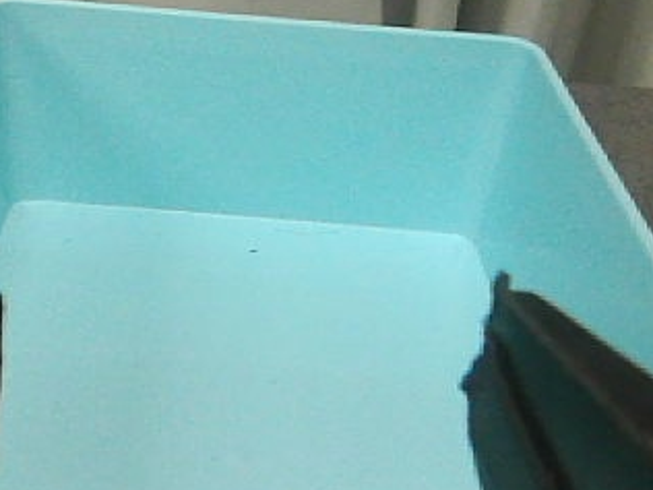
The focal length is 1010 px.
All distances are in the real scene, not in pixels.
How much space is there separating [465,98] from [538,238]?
0.261 ft

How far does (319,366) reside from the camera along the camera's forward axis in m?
0.40

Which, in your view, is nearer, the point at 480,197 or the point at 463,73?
the point at 463,73

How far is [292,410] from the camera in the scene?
382 mm

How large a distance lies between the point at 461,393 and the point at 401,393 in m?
0.02

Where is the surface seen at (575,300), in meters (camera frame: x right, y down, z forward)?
(0.084, 0.018, 0.361)

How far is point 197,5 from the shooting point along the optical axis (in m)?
0.61

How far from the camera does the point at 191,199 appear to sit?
47.2 cm

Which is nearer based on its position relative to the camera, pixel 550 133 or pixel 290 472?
pixel 290 472

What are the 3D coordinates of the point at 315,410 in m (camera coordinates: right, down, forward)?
(-0.005, 0.060, 0.384)

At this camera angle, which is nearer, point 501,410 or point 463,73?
point 501,410

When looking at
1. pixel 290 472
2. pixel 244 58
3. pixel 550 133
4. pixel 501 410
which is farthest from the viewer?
pixel 244 58

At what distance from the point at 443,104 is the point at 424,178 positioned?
3.8 centimetres

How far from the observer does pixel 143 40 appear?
1.399 feet

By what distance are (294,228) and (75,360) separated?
13.2cm

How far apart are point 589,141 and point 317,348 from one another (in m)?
0.13

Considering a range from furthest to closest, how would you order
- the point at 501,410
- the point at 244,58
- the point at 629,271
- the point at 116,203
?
the point at 116,203 > the point at 244,58 > the point at 629,271 > the point at 501,410

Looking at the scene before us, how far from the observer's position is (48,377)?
0.38 m

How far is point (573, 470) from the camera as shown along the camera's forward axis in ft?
0.32

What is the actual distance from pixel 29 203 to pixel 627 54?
405 mm

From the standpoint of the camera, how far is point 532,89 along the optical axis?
0.43 m

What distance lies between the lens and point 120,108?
0.44 metres

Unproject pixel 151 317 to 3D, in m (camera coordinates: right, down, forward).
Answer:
(-0.071, 0.029, 0.412)
